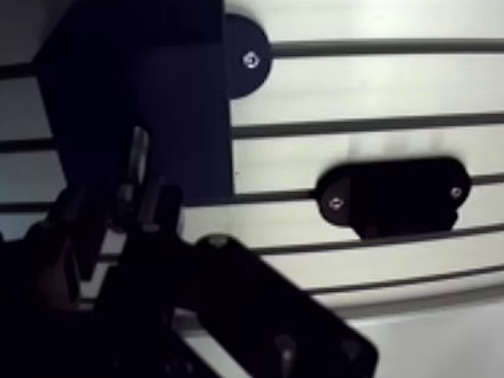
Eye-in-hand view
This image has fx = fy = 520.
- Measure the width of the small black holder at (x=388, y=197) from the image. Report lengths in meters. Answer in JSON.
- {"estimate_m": 0.045}
